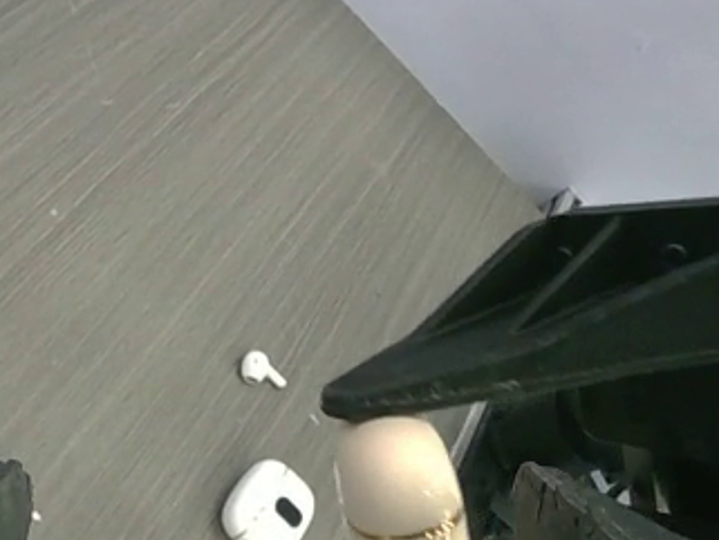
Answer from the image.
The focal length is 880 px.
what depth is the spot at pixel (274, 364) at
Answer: 53.4 centimetres
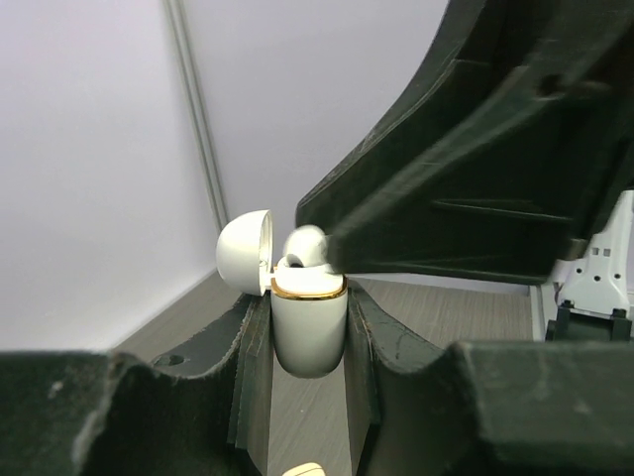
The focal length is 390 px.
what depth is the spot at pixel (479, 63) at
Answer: 14.0 centimetres
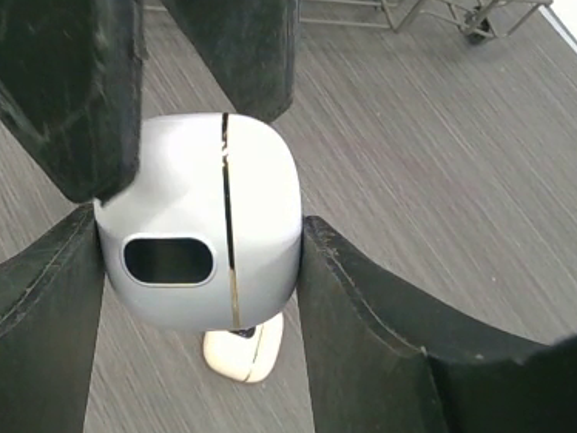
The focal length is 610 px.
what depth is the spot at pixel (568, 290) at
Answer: 50.0 centimetres
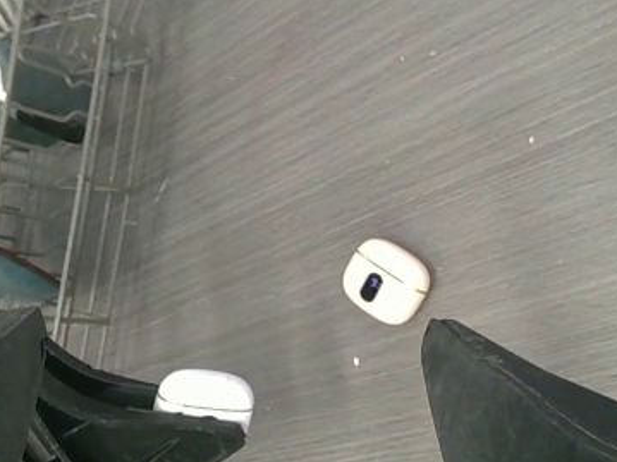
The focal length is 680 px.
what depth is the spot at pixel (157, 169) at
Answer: 58.2 centimetres
